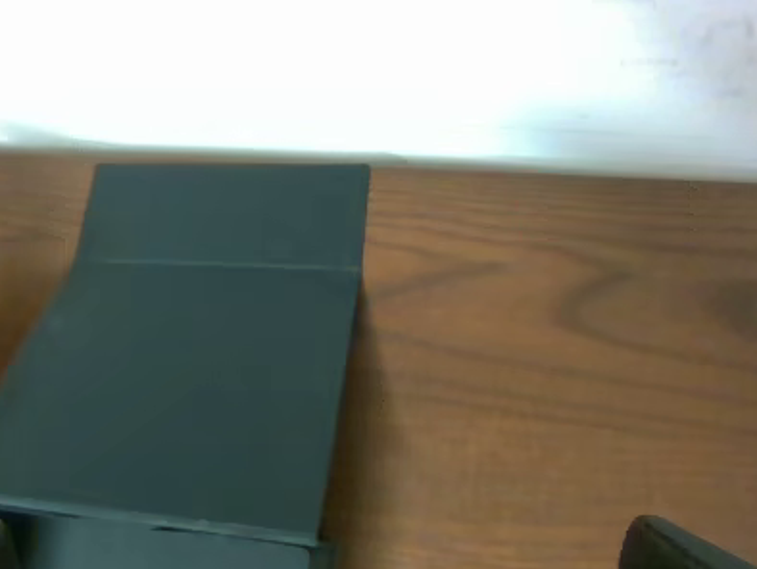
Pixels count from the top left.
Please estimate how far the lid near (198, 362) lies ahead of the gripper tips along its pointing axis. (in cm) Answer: 24.7
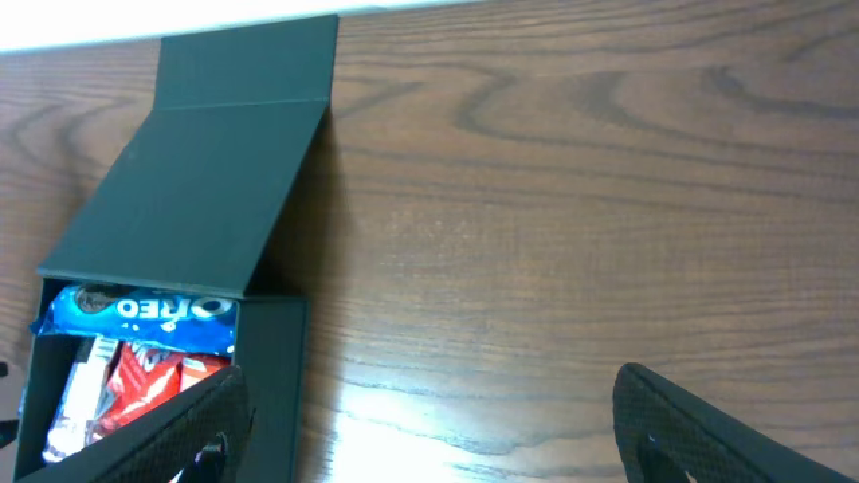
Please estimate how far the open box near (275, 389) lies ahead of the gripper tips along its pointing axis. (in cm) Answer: 17.2
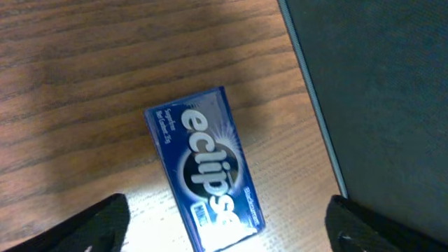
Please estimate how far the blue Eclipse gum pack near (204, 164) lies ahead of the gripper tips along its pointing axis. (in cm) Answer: 1.5
